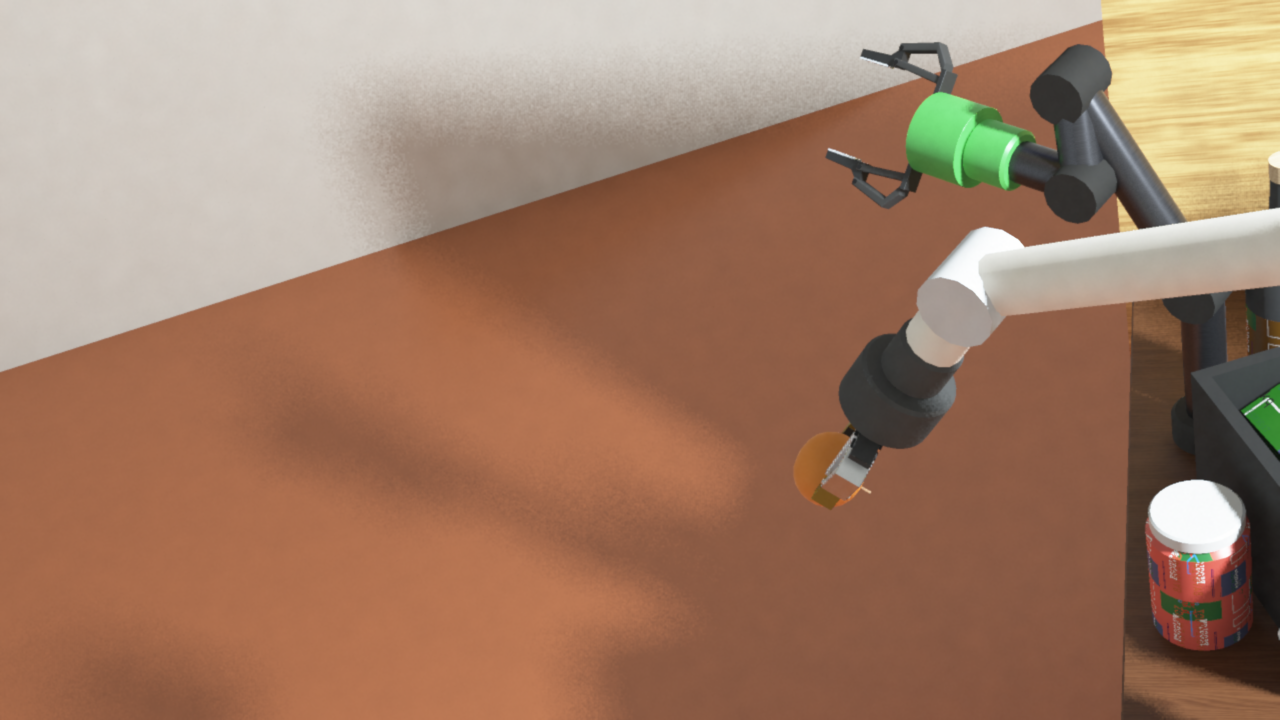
The jar is at a depth of 1.4 meters.
